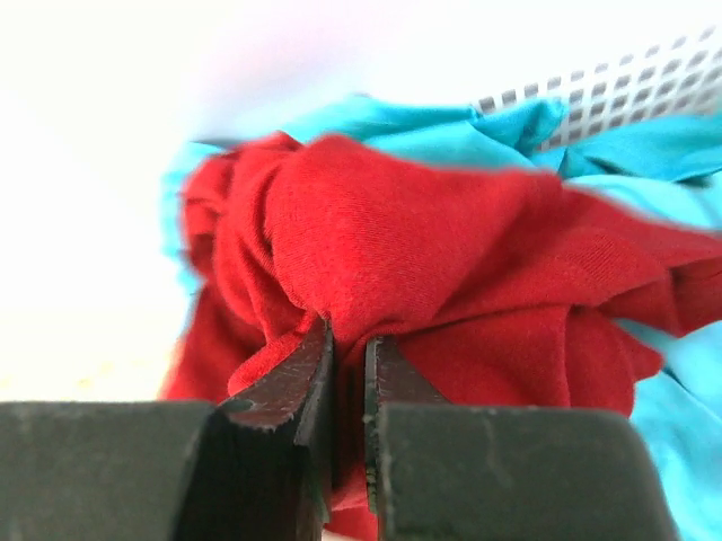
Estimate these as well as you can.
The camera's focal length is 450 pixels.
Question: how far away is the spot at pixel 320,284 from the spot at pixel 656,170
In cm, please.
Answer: 19.4 centimeters.

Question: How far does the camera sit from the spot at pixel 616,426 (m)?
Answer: 0.033 meters.

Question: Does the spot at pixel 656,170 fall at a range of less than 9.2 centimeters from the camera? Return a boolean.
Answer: False

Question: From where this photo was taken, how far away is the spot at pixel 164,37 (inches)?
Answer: 6.4 inches.

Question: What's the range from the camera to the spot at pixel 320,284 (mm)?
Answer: 124 millimeters.

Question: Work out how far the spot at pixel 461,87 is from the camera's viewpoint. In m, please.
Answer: 0.207 meters.

